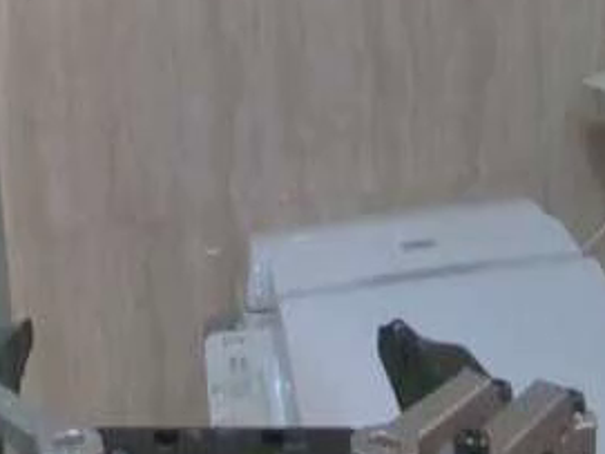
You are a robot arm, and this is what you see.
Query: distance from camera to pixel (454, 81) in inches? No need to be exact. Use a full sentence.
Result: The range from the camera to pixel (454, 81) is 47 inches.
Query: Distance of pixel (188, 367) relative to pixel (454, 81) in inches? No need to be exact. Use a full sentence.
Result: Going straight from pixel (454, 81) to pixel (188, 367) covers 21 inches.
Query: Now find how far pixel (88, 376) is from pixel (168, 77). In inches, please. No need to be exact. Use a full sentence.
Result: The distance from pixel (168, 77) to pixel (88, 376) is 15 inches.
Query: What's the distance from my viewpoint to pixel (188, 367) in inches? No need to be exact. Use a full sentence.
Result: Seen from the camera, pixel (188, 367) lies at a depth of 45 inches.
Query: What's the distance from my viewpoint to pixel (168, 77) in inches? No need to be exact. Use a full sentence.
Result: The camera sees pixel (168, 77) at a depth of 43 inches.
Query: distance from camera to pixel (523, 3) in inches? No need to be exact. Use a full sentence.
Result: In camera coordinates, pixel (523, 3) has a depth of 48 inches.
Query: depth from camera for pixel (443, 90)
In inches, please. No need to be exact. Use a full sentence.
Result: From the lens, pixel (443, 90) is about 47 inches away.
